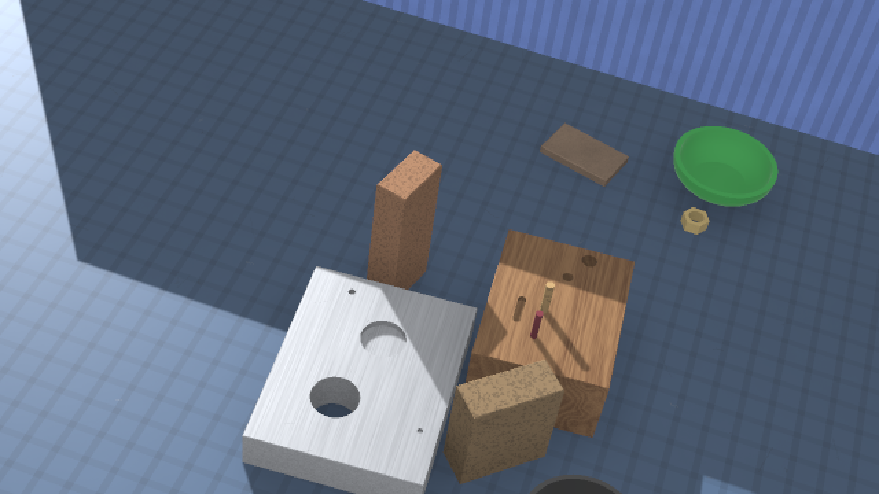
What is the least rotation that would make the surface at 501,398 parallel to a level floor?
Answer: 0 degrees.
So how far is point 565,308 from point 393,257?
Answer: 12.9 cm.
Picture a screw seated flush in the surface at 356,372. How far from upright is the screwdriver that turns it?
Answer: 0 degrees.
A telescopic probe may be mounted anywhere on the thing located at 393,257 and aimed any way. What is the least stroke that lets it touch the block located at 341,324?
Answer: 0.5 cm.
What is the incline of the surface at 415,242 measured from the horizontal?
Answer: 90 degrees.
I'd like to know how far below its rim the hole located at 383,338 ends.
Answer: 0.5 cm.
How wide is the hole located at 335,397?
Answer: 3.4 cm.
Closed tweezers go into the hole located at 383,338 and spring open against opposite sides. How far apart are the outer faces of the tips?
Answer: 3.3 cm.
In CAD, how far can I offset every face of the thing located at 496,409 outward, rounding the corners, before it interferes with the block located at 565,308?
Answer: 0.5 cm.
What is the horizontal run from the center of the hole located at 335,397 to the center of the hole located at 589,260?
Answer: 21.4 cm.
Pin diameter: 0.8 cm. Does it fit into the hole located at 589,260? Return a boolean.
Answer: True
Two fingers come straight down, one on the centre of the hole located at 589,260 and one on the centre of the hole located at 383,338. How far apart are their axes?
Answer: 16.1 cm.
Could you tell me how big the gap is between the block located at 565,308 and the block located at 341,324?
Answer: 0.6 cm.
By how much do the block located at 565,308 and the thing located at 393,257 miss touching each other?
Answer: 5.5 cm.
